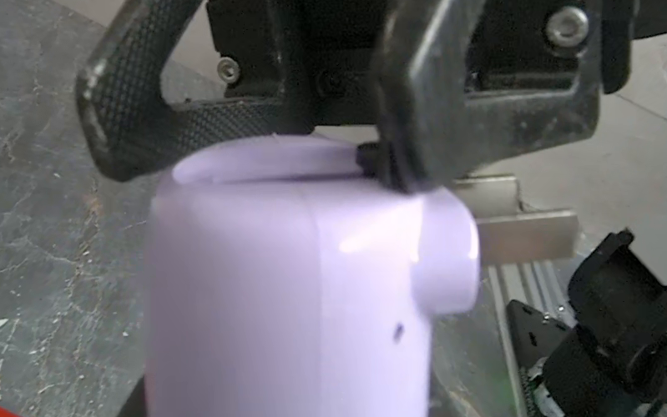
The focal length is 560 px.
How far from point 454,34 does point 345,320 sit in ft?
0.116

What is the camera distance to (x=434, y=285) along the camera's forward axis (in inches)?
2.87

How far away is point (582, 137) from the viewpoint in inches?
4.43

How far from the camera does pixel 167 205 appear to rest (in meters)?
0.068

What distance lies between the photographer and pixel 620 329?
0.439 meters

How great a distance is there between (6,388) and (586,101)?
333 mm

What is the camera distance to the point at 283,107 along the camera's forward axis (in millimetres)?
131

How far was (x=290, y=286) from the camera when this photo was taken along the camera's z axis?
0.215ft

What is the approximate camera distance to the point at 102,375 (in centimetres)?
35.4

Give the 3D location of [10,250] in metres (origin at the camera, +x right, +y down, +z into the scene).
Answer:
(-0.222, 0.026, 0.379)

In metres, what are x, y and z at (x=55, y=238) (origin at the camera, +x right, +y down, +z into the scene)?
(-0.203, 0.018, 0.404)

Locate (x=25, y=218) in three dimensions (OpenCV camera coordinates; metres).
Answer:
(-0.227, 0.006, 0.403)

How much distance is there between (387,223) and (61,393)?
326 millimetres

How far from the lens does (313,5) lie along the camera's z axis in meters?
0.128

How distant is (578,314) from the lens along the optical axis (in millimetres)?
464
